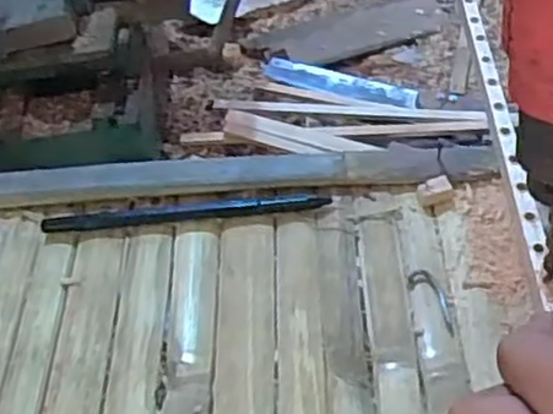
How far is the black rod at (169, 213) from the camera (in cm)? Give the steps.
Edges: (40, 225), (331, 198)
True size ≈ 14.1 cm
Size in pixels = √((331 - 40)² + (225 - 198)²) = 292 px
Focal length ≈ 810 px
Distance from the camera = focal length × true size / size in pixels = 810 × 14.1 / 292 = 39.1 cm
